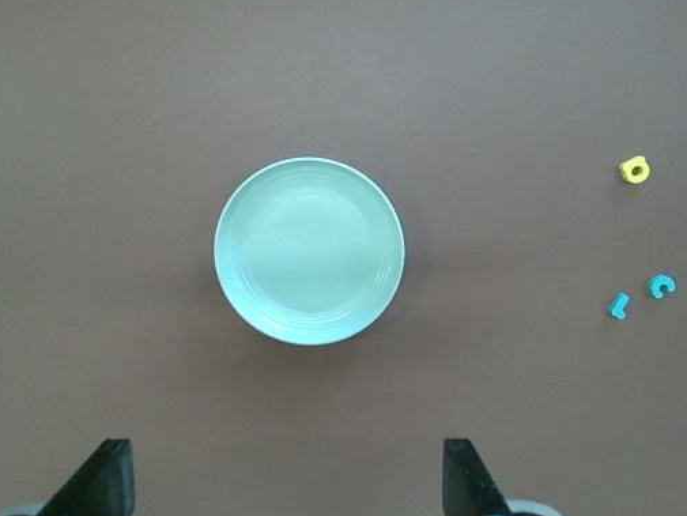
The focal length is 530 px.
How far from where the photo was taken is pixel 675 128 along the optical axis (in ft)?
1.814

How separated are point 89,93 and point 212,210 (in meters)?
0.177

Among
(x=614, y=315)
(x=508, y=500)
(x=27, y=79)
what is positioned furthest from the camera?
(x=508, y=500)

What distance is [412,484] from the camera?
2.045ft

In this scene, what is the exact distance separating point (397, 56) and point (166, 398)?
45.4 cm

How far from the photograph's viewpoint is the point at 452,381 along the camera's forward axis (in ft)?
1.971

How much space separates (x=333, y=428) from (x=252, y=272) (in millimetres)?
204

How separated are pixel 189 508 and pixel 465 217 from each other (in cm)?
47.1

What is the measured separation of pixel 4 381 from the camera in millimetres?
596

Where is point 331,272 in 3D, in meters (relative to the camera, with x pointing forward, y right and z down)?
(0.572, -0.014, 0.016)

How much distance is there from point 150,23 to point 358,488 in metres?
0.562

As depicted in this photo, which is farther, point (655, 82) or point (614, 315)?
point (614, 315)

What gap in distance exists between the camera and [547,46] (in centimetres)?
53.6

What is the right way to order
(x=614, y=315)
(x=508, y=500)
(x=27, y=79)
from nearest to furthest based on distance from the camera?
(x=27, y=79), (x=614, y=315), (x=508, y=500)

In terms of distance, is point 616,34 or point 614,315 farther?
point 614,315

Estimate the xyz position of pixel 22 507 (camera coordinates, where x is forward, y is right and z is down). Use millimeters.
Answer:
(624, -391, 303)

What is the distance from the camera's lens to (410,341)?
59.2 cm

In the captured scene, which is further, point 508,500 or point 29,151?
point 508,500

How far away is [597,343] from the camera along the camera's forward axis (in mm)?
595

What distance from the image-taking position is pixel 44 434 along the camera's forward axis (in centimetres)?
60.8

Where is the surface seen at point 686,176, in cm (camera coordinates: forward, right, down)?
(56.2, 35.9, -8.6)

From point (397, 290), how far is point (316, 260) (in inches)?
3.76

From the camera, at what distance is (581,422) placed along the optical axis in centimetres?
61.2
